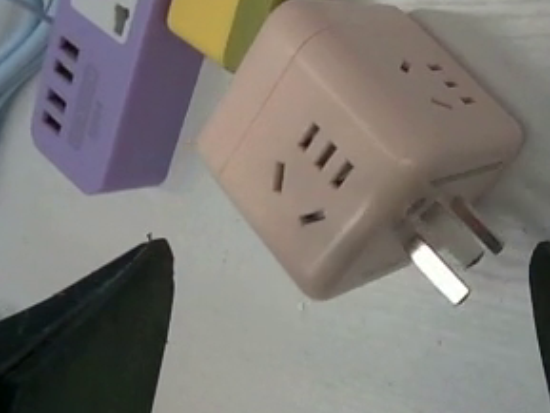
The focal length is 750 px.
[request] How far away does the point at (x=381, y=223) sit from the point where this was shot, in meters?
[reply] Looks like 0.170 m.
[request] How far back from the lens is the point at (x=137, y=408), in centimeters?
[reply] It's 13.3 cm away.
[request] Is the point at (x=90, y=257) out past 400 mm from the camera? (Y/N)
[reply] N
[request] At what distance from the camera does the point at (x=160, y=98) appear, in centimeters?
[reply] Its depth is about 27.3 cm.
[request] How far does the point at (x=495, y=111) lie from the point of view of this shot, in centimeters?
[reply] The depth is 18.8 cm.
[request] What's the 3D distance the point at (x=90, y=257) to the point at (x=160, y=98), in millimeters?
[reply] They're about 102 mm apart.
